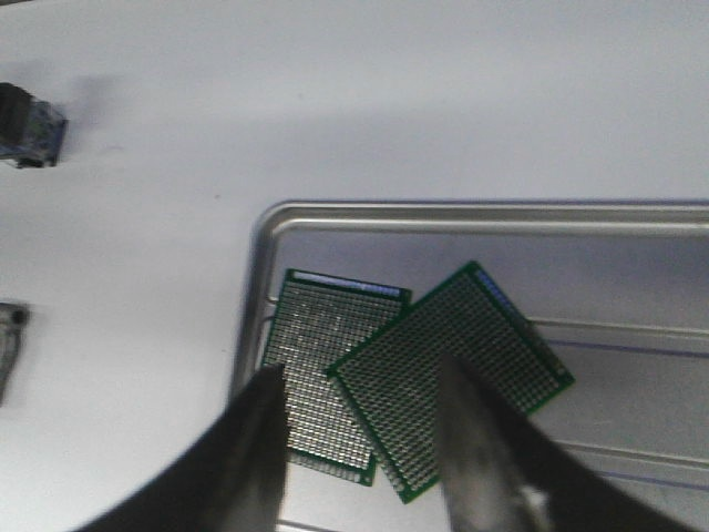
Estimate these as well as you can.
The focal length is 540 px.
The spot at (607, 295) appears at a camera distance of 21 cm.
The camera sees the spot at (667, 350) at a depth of 20 cm.
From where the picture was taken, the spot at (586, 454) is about 20 cm away.
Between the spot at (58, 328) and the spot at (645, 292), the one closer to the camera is the spot at (645, 292).
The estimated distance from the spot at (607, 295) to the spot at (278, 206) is 15 cm.
